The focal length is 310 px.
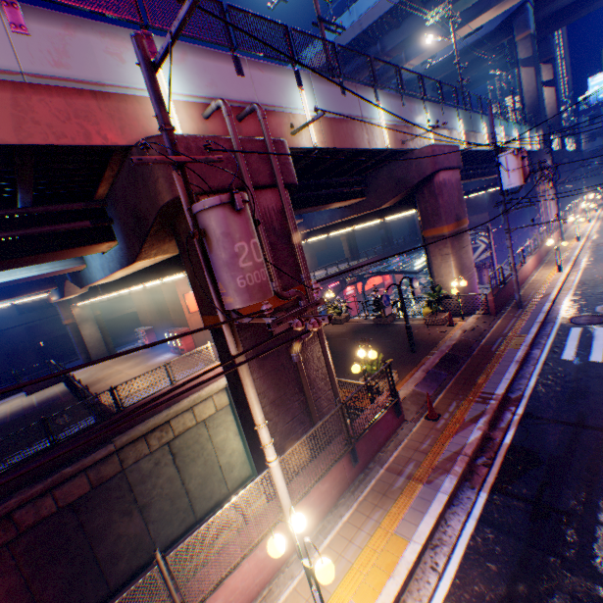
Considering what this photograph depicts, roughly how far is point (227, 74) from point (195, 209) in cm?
664

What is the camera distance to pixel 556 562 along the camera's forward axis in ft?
18.3

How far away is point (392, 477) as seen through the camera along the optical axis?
317 inches

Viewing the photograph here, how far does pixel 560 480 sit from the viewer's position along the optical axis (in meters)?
7.02

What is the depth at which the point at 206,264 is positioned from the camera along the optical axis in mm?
5251

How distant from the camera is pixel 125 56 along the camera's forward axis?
22.7ft

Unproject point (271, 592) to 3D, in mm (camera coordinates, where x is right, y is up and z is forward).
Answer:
(-590, -5594, 6053)

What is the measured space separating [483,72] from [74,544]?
228 ft

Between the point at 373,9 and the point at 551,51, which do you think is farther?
the point at 551,51

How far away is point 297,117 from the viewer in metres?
10.6

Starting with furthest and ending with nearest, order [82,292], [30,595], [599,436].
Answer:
1. [82,292]
2. [30,595]
3. [599,436]

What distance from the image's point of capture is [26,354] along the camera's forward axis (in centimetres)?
3624

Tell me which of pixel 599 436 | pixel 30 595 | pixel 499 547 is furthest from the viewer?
pixel 30 595

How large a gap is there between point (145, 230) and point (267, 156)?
377 cm

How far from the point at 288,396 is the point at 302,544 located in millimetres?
3306

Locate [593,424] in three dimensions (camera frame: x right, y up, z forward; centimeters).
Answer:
(760, -319, 830)

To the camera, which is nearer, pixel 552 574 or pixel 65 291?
pixel 552 574

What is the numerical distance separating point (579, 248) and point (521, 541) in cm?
2805

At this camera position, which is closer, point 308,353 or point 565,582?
point 565,582

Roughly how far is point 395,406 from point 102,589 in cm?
1477

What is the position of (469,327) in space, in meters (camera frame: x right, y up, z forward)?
(8.11, -1.27, 15.33)

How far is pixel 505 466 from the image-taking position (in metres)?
7.75

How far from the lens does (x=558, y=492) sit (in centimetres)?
678
